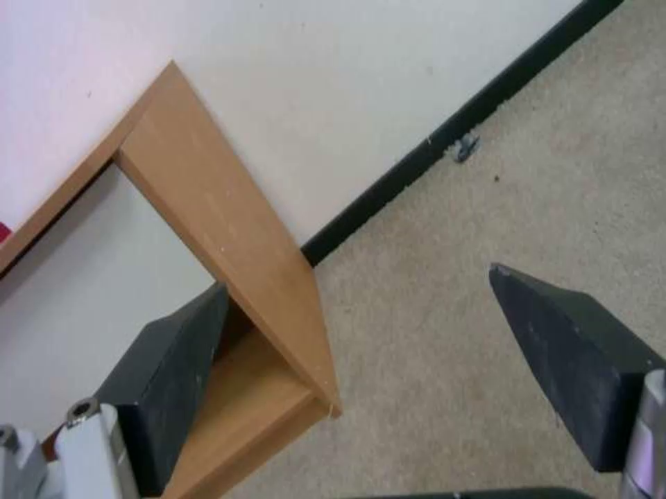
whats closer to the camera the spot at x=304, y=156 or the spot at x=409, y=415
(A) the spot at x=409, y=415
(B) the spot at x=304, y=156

A

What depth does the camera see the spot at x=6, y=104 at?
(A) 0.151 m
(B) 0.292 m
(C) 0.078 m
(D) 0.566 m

D

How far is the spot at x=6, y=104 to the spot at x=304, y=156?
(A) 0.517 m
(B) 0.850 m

A

